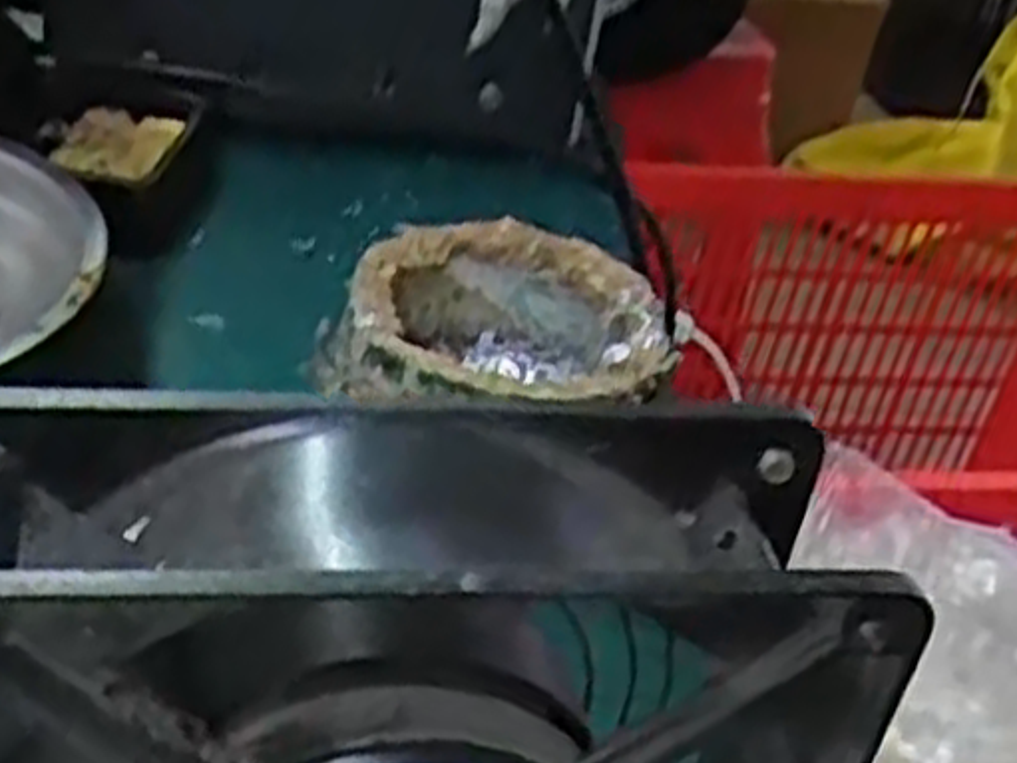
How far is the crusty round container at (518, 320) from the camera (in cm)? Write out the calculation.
Edges: (314, 354), (678, 356)
True size ≈ 9.6 cm
Size in the image = √((678 − 314)² + (356 − 354)²) = 364 px
Focal length ≈ 1420 px
Distance from the camera = focal length × true size ÷ size in the image = 1420 × 9.6 ÷ 364 = 37.5 cm
